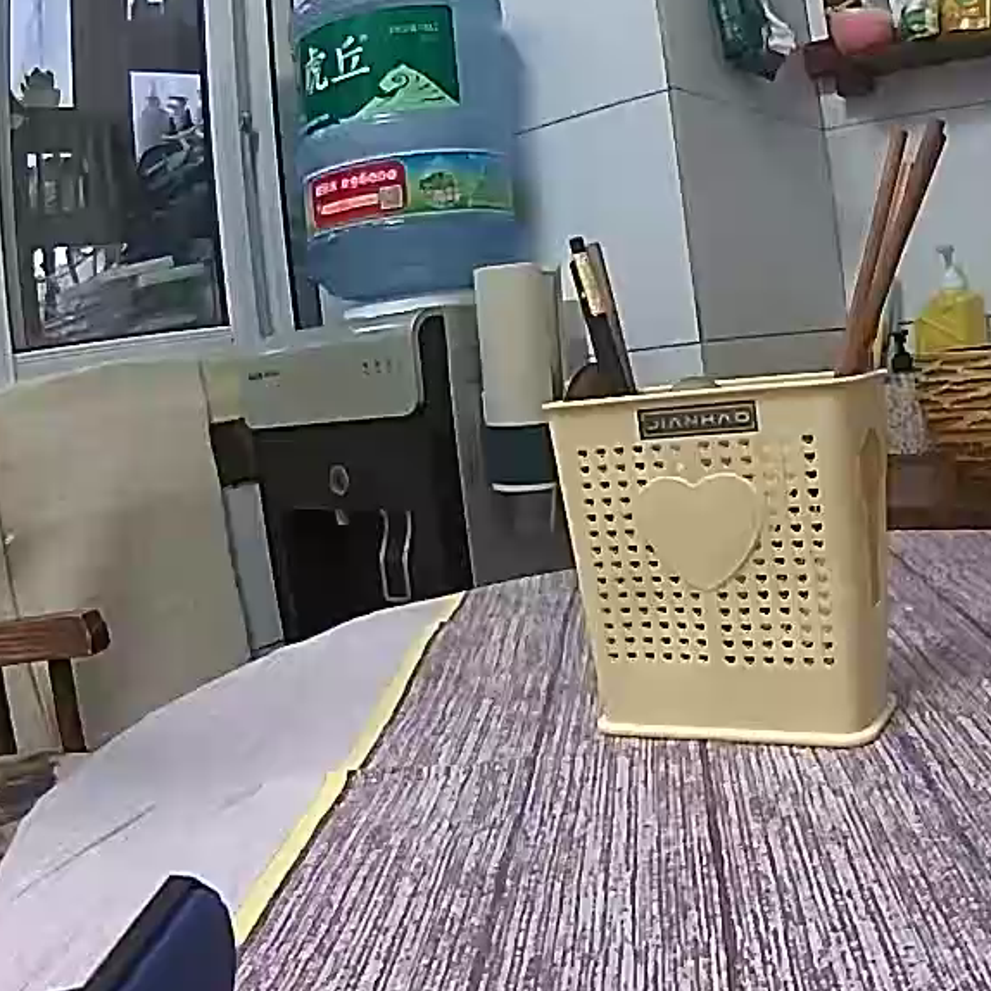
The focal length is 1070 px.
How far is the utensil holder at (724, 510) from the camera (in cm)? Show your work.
True size ≈ 13.4 cm
Opposite edges: (578, 563), (885, 558)
Size in the image = √((885 − 578)² + (563 − 558)²) = 307 px
Distance from the camera = focal length × true size ÷ size in the image = 1070 × 13.4 ÷ 307 = 46.7 cm
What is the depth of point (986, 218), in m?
1.33
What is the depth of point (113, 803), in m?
0.45
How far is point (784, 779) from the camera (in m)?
0.41
